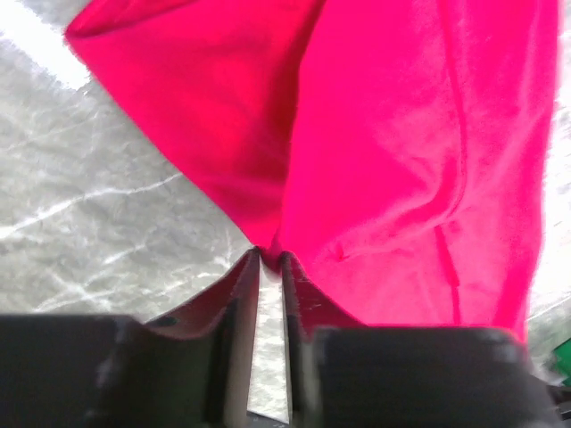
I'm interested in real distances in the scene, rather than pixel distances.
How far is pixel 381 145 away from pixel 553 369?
724mm

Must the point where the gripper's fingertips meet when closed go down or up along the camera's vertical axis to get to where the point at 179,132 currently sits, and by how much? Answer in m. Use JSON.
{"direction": "up", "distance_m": 0.062}

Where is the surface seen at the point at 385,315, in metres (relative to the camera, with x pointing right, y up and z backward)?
(0.102, -0.099, -0.350)

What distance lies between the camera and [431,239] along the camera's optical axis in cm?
30.4

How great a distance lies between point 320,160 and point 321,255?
2.76 inches

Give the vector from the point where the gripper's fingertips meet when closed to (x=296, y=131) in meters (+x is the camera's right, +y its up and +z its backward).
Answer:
(0.013, 0.067, -0.053)

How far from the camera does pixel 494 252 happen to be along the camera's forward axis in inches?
13.70

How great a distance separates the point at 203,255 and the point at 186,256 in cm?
1.2

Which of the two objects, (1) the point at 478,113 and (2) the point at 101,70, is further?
(1) the point at 478,113

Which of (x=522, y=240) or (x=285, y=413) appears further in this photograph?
(x=285, y=413)

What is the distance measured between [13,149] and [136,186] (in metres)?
0.06

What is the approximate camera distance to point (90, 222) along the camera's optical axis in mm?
197

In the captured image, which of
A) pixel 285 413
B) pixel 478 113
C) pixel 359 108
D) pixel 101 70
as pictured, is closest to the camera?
pixel 101 70

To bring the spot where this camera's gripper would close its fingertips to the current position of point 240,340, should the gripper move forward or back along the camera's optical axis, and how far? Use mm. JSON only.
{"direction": "back", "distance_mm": 57}

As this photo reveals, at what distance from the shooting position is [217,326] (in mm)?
70

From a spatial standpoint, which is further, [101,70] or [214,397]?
[101,70]

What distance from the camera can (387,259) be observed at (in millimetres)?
300

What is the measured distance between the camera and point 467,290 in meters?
0.37

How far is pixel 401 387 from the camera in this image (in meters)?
0.03

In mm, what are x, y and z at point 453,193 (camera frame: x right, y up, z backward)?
(128, 18, -262)

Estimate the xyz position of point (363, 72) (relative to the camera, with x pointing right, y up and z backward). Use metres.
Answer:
(0.044, 0.080, -0.195)

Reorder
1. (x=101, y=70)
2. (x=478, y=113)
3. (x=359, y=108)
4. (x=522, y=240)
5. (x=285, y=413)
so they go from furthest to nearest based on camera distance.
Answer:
(x=285, y=413)
(x=522, y=240)
(x=478, y=113)
(x=359, y=108)
(x=101, y=70)

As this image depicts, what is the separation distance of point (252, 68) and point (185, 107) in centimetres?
3.9

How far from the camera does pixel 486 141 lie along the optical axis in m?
0.24

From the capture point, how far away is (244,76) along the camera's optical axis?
0.584 ft

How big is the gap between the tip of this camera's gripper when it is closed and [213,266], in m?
0.11

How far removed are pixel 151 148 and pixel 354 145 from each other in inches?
4.73
